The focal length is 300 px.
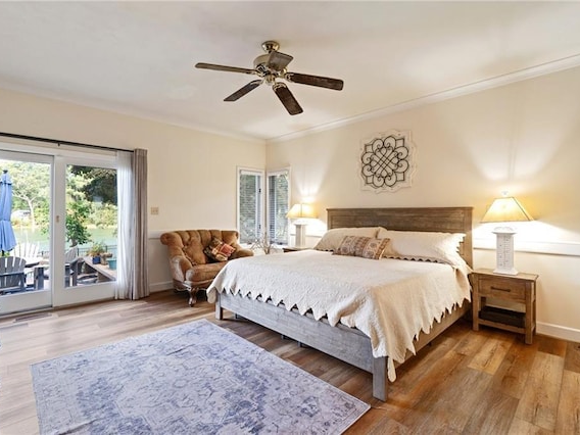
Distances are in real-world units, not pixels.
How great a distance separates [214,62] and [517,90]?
10.6ft

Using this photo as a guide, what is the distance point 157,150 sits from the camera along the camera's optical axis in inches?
182

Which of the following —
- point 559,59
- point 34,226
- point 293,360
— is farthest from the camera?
point 34,226

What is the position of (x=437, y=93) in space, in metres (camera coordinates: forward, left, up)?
(3.76, -1.84, 1.55)

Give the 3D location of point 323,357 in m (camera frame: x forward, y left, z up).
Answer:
(2.58, -0.28, -1.22)

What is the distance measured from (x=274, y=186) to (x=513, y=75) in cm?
407

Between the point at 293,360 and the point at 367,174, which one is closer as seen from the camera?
the point at 293,360

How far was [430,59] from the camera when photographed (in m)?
2.95

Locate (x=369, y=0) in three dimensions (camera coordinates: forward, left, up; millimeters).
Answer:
(2111, -555, 1532)

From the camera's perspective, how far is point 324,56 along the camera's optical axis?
287 cm

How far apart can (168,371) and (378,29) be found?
10.6ft

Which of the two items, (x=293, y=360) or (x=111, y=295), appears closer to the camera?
(x=293, y=360)

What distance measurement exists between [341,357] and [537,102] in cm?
328

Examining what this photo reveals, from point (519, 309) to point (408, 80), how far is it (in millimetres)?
2817

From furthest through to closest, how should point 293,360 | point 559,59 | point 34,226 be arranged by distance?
point 34,226, point 559,59, point 293,360

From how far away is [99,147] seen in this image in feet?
13.2

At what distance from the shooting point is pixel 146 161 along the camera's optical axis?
4.39 m

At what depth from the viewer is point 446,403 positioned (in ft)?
6.54

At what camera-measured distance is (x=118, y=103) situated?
3999mm

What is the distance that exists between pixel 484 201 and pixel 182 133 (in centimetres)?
448

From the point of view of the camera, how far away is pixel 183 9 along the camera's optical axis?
2161 millimetres

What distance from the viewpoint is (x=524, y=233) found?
3.27 metres
